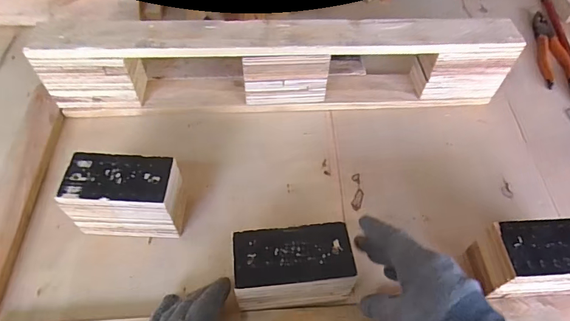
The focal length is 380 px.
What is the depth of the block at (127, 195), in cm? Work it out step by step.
Endpoints: (56, 192), (185, 199)
True span: about 15.2 cm
Apparent span = sqrt((185 - 56)^2 + (199 - 192)^2) = 129 px
Distance from the camera = focal length * true span / apparent span = 380 * 15.2 / 129 = 44.8 cm
